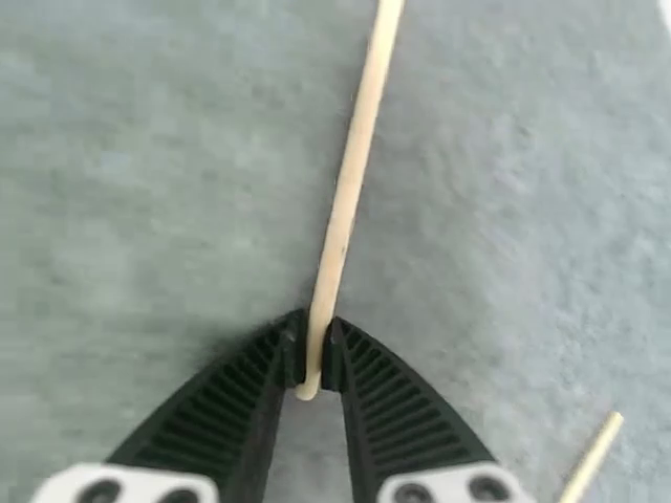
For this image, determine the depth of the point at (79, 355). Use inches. roughly 4.1 inches
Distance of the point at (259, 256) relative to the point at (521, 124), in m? roughly 0.099 meters
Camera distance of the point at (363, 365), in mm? roughly 107 millimeters
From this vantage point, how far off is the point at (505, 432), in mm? roughly 178 millimeters
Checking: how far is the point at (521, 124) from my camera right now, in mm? roughly 158 millimeters
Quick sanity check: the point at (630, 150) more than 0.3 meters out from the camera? nope
